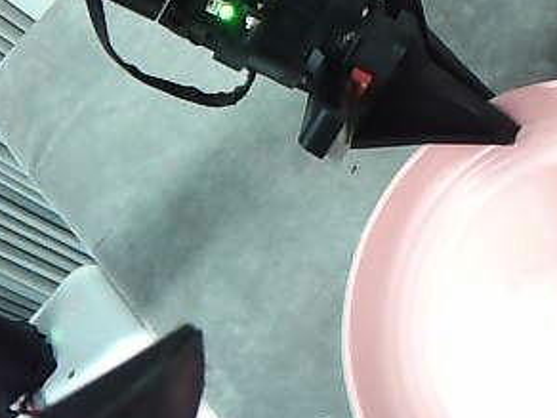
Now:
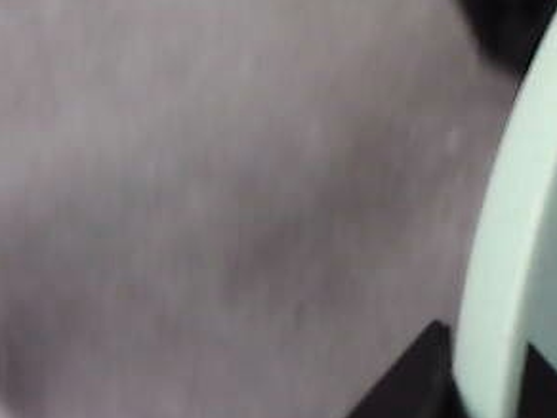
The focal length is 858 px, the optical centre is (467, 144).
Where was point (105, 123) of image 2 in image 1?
[205, 63]
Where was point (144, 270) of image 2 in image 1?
[232, 164]
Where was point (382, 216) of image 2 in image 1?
hidden
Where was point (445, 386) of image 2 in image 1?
on the gripper
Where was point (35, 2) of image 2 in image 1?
out of view
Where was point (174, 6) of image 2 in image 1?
out of view
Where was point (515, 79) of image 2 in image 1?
out of view
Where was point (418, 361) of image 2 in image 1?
on the gripper
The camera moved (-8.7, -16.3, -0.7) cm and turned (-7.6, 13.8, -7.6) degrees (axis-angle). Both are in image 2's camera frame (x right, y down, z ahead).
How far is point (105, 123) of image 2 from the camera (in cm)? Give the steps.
Match in image 1: (205, 63)
Lens distortion: small
Corrected for the turn = (205, 63) rotated by (7.6, -13.8, 7.6) degrees = (-31, -124)
Shift in y = -124 − 123 = -247 px
Pixels from centre = -124 − 144 = -268 px
Depth = (focal length × move down − pixels from centre × move ahead) / shift = (858 × (-16.3) − (-268) × (-0.7)) / (-247) = (-13985.4 − 187.6) / (-247) = -14173 / (-247) = 57.4 cm
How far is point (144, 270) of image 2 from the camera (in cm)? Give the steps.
Match in image 1: (232, 164)
Lens distortion: small
Corrected for the turn = (232, 164) rotated by (7.6, -13.8, 7.6) degrees = (-6, -4)
Shift in y = -4 − 270 = -274 px
Pixels from centre = -4 − 144 = -148 px
Depth = (focal length × move down − pixels from centre × move ahead) / shift = (858 × (-16.3) − (-148) × (-0.7)) / (-274) = (-13985.4 − 103.6) / (-274) = -14089 / (-274) = 51.4 cm
